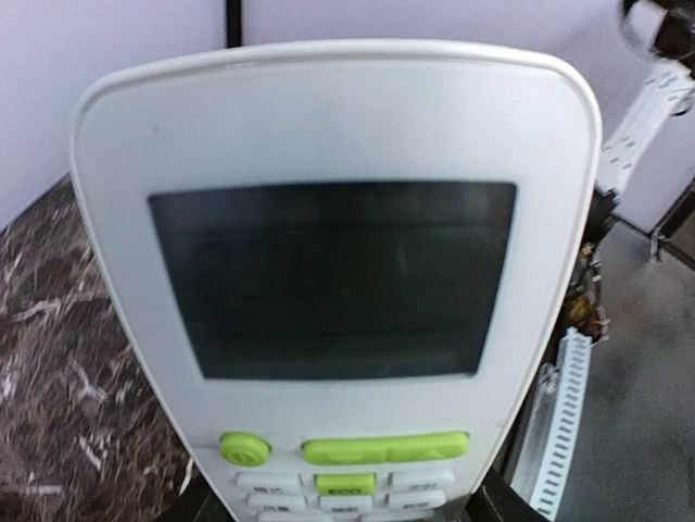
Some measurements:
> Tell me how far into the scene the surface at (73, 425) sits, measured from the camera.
Approximately 29.1 cm.
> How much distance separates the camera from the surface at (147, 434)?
Depth: 30.3 cm.
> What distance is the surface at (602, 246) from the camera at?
I'd estimate 53.2 cm.
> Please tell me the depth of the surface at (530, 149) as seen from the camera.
Approximately 3.7 cm.
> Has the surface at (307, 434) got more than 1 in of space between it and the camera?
Yes
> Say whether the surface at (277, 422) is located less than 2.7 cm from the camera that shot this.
No
